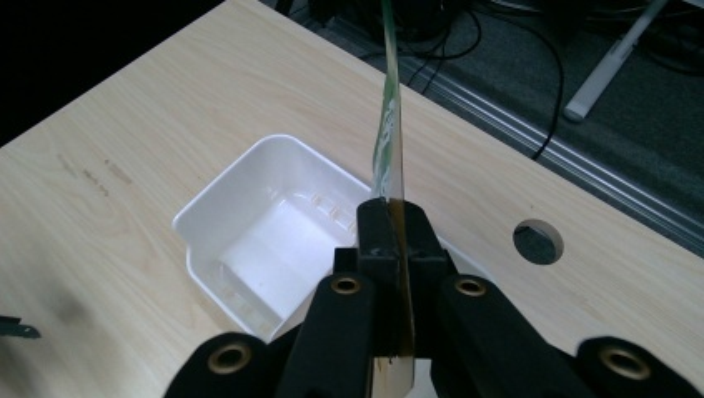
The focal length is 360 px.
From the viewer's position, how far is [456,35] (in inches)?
58.53

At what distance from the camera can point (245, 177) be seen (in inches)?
12.69

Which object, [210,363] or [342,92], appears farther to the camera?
[342,92]

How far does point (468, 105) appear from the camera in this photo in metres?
1.328

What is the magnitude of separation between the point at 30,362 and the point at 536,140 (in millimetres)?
1356

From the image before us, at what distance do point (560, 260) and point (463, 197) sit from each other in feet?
0.363

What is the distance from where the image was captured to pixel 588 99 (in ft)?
4.170

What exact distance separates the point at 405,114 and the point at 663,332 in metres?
0.331

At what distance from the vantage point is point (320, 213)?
0.377m

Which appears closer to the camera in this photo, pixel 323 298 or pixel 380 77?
pixel 323 298

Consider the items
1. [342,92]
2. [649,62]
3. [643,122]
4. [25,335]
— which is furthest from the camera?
[649,62]

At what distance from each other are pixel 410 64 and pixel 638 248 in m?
1.218

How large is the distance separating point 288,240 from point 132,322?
164 mm

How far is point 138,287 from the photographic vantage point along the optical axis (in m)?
0.353

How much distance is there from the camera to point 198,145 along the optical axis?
0.427 meters

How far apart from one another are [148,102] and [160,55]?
8.4cm

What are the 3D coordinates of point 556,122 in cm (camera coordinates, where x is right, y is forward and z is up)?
(72.5, 127.8, 27.1)

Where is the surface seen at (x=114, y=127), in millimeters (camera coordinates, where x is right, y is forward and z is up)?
(-294, 443, 88)

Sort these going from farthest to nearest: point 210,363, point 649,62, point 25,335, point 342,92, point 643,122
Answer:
1. point 649,62
2. point 643,122
3. point 342,92
4. point 25,335
5. point 210,363

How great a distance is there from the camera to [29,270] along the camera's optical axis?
36.4 centimetres

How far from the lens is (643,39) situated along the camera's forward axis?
145.0 cm

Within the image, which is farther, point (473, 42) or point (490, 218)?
point (473, 42)

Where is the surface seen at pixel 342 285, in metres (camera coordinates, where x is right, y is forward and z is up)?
(-0.002, 0.071, -0.017)
